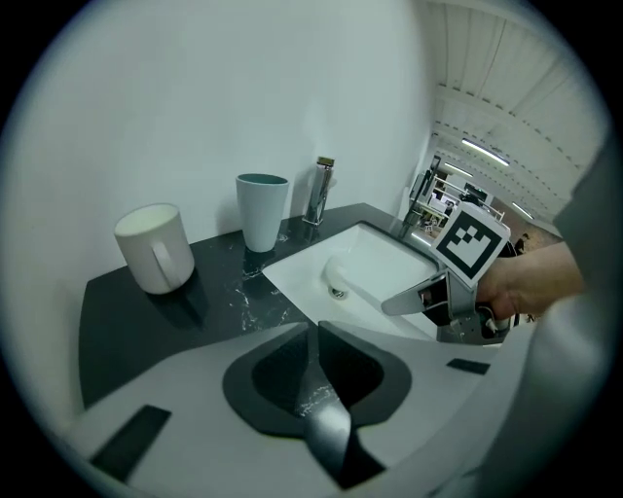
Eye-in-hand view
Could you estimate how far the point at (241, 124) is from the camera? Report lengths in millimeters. ~203 mm
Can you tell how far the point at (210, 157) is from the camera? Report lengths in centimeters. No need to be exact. ~20 cm
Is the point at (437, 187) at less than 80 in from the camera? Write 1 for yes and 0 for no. 0
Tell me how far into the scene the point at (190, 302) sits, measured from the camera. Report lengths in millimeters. ~171 mm
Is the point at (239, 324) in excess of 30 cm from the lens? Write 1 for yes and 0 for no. 0
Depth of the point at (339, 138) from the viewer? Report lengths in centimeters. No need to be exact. ~39 cm
